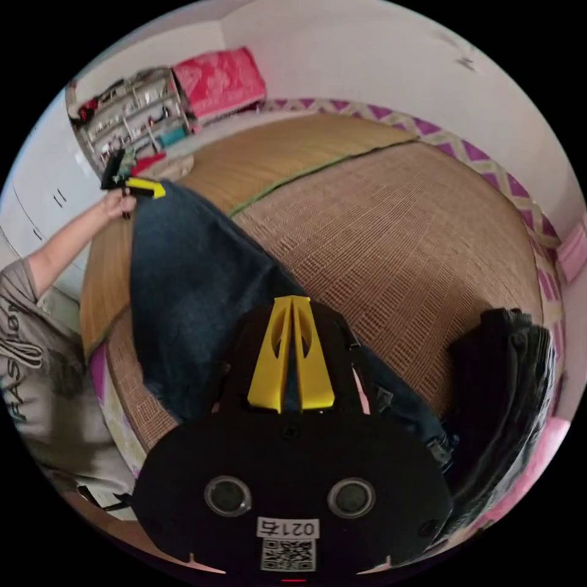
Question: What's the additional depth of the spot at pixel (372, 213) compared with the spot at pixel (186, 256)?
Answer: 4.9 cm

Question: What's the z-distance of the spot at pixel (260, 143) from the camera?
Answer: 67.5 cm

Question: Depth comparison between the spot at pixel (265, 164) and the spot at pixel (378, 274): which is farther?
Answer: the spot at pixel (265, 164)

Question: Checking: how far is the spot at pixel (277, 271) from my camera right now?
Answer: 29.3 cm

Question: Taking 10 cm as the threshold, is the spot at pixel (436, 377) beyond it from the camera? Return a boolean.
Answer: true

